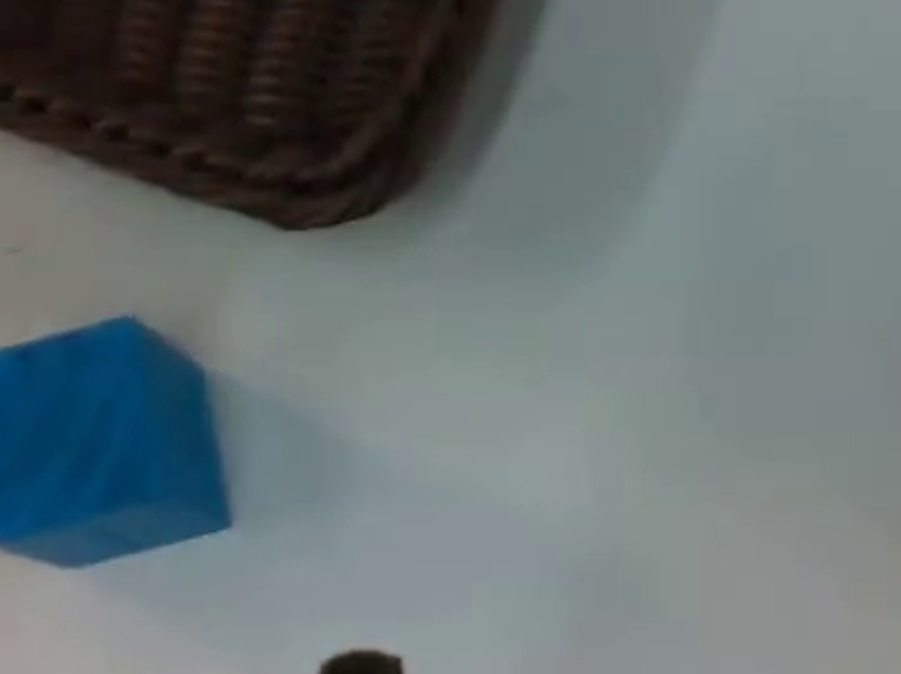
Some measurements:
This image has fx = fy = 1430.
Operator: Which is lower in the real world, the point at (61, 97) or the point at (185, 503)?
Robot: the point at (185, 503)
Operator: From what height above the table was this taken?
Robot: roughly 372 millimeters
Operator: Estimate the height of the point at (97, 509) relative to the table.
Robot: roughly 48 millimeters
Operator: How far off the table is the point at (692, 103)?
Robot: roughly 0 millimeters
